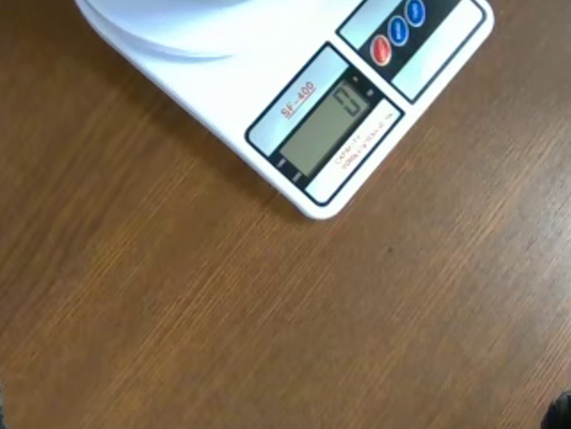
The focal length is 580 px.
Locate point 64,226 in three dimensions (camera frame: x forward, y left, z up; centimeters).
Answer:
(30.1, 11.6, -0.7)

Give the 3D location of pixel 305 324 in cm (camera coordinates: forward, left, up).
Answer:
(30.3, -1.0, -5.8)

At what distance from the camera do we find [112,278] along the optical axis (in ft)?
0.982

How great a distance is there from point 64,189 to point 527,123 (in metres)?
0.256

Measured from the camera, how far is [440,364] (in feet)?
1.001

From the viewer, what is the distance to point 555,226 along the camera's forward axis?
0.319 meters

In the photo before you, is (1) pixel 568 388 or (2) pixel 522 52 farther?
(2) pixel 522 52

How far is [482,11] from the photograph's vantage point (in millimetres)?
315

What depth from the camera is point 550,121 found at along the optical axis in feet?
1.070

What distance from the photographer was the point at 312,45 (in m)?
0.299

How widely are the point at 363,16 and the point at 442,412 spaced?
0.211m

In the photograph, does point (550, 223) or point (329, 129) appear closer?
point (329, 129)

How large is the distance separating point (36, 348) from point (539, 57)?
1.041ft

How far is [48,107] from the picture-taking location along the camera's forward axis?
1.013ft

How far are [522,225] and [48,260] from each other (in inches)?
10.01

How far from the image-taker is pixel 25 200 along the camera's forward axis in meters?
0.302

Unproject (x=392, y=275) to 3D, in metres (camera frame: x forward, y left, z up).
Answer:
(0.309, -0.057, -0.032)

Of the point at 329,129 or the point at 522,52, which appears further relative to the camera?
the point at 522,52

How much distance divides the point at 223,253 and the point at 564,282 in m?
0.186

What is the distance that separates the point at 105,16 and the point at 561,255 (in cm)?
26.9

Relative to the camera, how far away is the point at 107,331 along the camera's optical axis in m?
0.296
